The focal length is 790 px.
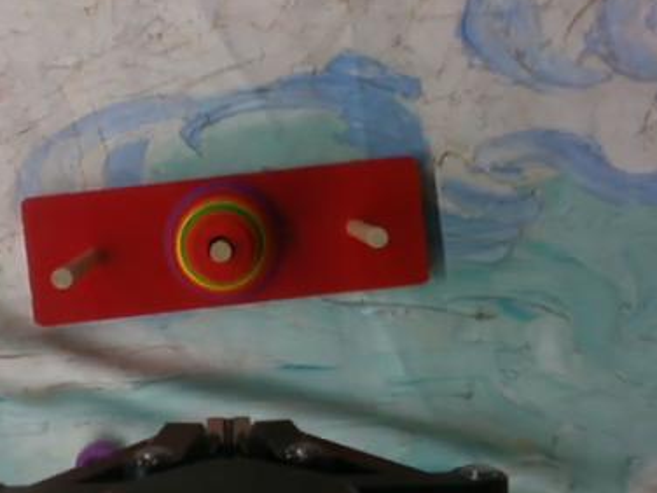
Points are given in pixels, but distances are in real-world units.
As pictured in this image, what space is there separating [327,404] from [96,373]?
108 mm

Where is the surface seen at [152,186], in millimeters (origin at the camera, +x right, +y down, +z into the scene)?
(-79, -27, 348)

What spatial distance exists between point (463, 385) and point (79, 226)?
192mm

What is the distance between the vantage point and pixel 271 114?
36.2cm

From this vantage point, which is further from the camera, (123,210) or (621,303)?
(621,303)

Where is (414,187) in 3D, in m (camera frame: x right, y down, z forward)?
(0.039, -0.027, 0.362)

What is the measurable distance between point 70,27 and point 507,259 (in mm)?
228

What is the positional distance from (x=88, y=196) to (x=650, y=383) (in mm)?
273

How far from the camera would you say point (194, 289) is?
0.342 m

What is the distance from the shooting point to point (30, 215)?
34.3 cm

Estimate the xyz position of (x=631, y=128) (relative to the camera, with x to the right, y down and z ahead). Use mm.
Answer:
(138, -55, 380)

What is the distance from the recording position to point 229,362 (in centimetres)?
36.7

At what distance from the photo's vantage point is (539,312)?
382 millimetres

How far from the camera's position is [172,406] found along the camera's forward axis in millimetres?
365

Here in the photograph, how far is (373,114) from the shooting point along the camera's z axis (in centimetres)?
36.7

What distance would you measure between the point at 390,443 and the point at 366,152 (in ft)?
0.445

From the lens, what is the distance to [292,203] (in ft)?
1.165

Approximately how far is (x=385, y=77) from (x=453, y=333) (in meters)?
0.123

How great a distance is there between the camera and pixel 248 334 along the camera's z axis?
0.367 m

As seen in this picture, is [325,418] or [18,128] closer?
[18,128]
